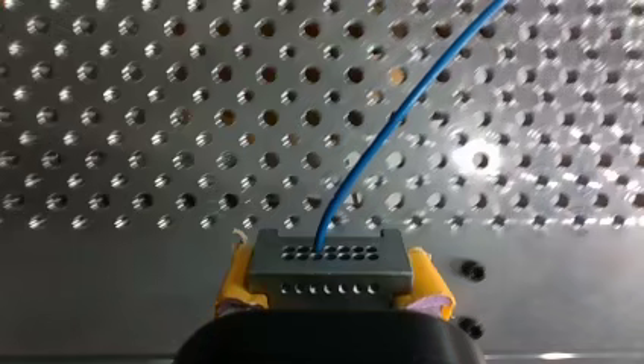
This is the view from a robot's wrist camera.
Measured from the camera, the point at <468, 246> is 22.4 centimetres away.
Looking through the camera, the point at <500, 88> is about 21.4 centimetres away.
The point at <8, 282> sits 22.0 centimetres from the camera.
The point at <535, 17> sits 20.9 centimetres from the camera.
